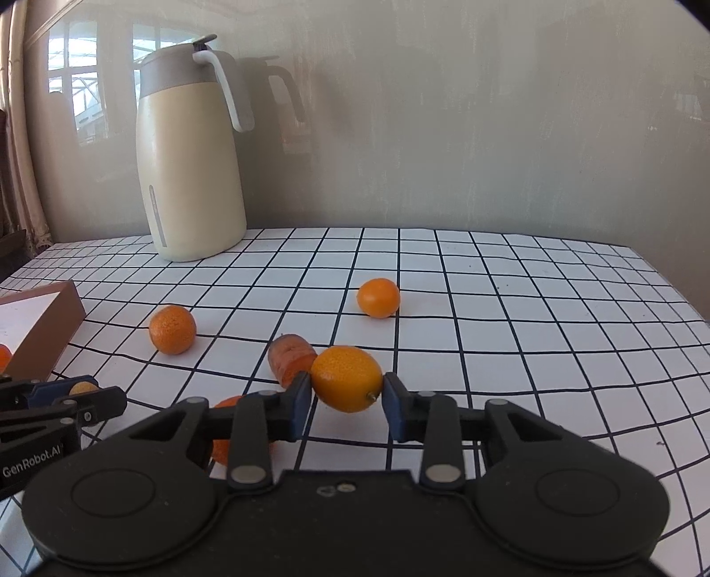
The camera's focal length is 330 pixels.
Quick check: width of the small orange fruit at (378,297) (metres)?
Looks like 0.033 metres.
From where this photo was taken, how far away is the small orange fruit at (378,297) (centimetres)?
The small orange fruit at (378,297) sits about 25.1 centimetres away.
